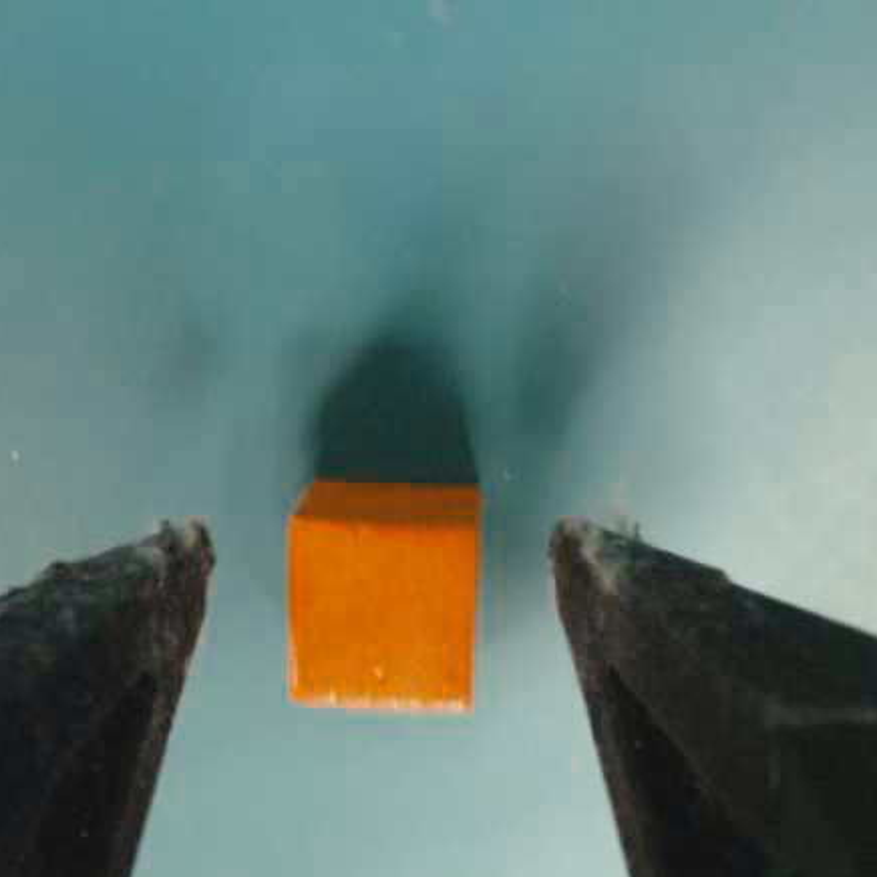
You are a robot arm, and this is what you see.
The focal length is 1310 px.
The orange block at (385, 554) is roughly 2.4 centimetres across.
